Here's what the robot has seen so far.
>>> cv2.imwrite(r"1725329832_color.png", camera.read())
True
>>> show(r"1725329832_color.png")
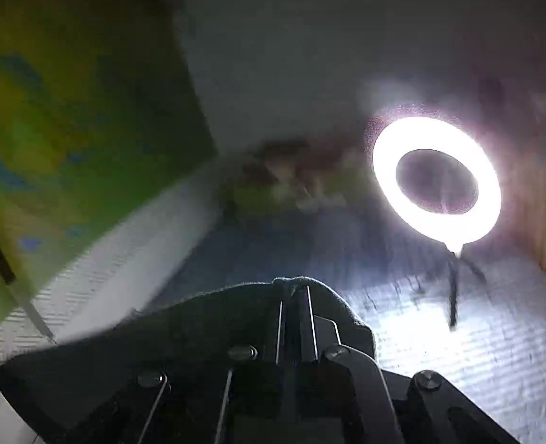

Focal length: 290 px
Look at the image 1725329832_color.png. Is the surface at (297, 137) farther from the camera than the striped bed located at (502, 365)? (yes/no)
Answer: Yes.
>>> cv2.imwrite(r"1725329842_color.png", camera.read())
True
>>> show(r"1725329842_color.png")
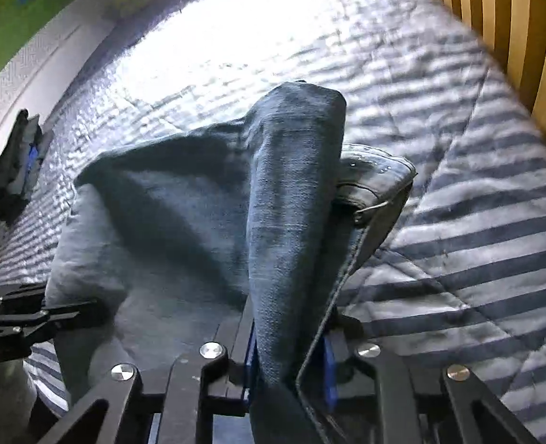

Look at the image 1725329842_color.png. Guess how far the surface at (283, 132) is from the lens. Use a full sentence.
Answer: Measured from the camera, the surface at (283, 132) is 98 millimetres away.
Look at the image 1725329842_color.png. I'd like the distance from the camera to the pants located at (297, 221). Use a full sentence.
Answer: Along the camera's viewing axis, the pants located at (297, 221) is 91 millimetres out.
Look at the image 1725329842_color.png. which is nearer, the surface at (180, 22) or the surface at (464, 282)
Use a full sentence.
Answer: Checking the surface at (180, 22) against the surface at (464, 282), the one with less depth is the surface at (464, 282).
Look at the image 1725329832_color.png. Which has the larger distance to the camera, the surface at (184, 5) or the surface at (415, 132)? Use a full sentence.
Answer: Seen from the camera, of the surface at (184, 5) and the surface at (415, 132) the further one is the surface at (184, 5).
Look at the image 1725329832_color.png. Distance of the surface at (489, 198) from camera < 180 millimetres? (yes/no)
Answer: No.
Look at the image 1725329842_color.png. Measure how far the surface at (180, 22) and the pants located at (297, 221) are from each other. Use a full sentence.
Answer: A string stretched from the surface at (180, 22) to the pants located at (297, 221) would measure 732 millimetres.
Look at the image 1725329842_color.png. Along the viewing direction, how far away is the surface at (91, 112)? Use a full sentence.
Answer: Looking through the camera, the surface at (91, 112) is about 570 millimetres away.
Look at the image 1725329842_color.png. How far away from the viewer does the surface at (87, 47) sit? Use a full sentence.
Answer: The range from the camera to the surface at (87, 47) is 1139 millimetres.
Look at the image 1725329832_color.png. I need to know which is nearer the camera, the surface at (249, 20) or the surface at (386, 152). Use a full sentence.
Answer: Between the surface at (249, 20) and the surface at (386, 152), the lens is nearest to the surface at (386, 152).
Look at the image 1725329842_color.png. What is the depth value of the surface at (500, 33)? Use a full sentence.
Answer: The surface at (500, 33) appears at a camera distance of 181 millimetres.
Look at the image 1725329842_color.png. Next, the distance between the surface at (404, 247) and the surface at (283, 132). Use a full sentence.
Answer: In the real scene, the surface at (404, 247) and the surface at (283, 132) are separated by 115 millimetres, point to point.
